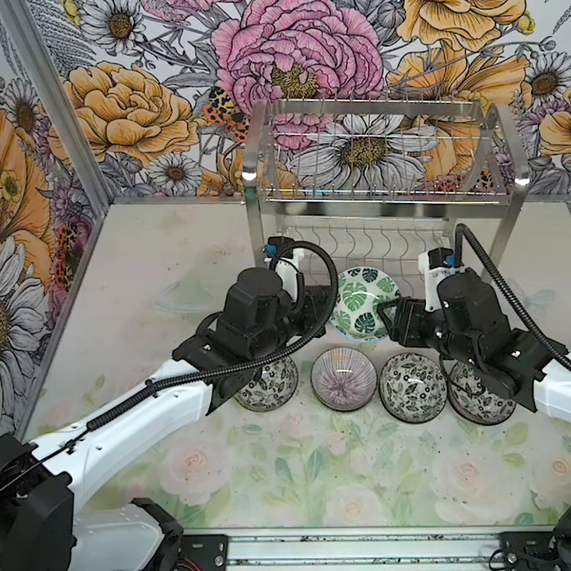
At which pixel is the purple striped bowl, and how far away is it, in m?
(343, 379), 0.913 m
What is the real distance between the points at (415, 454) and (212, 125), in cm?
76.6
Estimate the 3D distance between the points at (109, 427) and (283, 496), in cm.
42.5
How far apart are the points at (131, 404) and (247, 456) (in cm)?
39.9
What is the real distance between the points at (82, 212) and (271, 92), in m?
0.52
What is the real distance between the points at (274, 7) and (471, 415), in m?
0.79
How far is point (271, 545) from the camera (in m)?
0.78
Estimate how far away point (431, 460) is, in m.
0.86
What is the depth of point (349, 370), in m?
0.92
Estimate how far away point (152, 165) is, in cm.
118.4
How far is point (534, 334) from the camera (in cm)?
54.7
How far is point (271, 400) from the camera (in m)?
0.90
